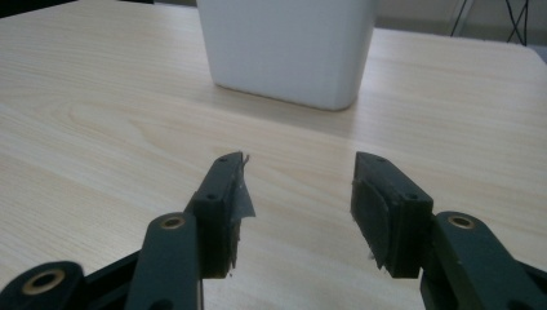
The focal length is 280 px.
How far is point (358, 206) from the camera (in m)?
0.097
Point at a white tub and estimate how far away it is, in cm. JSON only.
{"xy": [290, 44], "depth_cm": 21.7}
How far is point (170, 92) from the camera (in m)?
0.277
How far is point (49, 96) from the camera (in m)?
0.277
